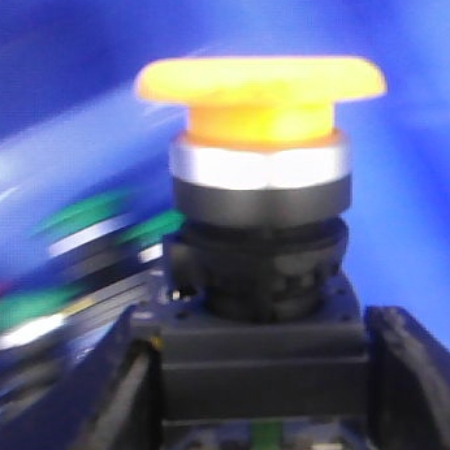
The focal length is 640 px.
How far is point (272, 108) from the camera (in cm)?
9.5
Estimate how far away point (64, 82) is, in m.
0.313
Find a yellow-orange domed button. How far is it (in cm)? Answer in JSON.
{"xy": [265, 103], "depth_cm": 9.3}
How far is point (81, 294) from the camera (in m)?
0.280
